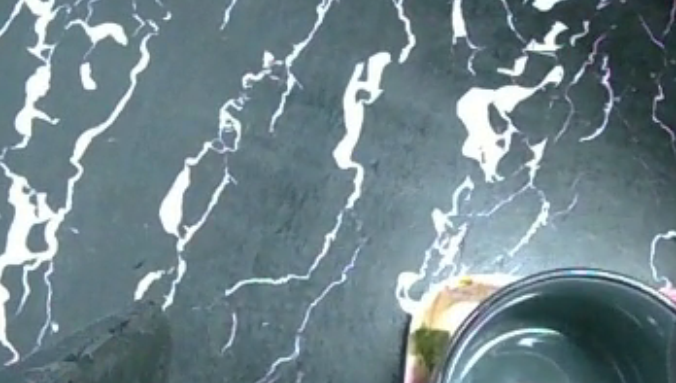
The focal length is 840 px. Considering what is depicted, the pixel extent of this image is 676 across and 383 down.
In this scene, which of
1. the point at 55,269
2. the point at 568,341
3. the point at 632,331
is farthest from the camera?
the point at 55,269

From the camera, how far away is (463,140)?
13.58 inches

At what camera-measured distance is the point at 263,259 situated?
33.7cm

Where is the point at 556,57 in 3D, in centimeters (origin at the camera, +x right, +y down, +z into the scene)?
(9.3, -5.7, 35.2)

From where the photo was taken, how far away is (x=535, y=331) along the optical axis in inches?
11.62

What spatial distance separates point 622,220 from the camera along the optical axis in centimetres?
33.5

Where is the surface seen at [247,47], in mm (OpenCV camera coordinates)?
(-36, -59, 357)

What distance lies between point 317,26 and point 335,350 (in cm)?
13.5

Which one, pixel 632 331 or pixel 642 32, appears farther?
pixel 642 32

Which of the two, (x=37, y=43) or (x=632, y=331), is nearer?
(x=632, y=331)

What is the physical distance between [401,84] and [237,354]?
12.8cm

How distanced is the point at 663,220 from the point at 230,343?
18.2cm

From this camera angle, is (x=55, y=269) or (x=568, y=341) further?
(x=55, y=269)

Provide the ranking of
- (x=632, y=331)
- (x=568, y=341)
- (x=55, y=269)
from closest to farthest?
(x=632, y=331) → (x=568, y=341) → (x=55, y=269)

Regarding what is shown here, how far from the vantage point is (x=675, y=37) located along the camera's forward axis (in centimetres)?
35.1

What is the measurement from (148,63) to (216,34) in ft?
0.099

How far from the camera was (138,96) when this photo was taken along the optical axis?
35.4 centimetres

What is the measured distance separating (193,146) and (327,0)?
8.3 cm

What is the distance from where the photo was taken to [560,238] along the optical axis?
0.335m

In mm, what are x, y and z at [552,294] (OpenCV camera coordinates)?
(67, 32, 255)

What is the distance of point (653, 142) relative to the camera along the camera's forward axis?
342 mm

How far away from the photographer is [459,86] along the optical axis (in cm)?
35.0

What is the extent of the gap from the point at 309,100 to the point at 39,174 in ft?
0.364
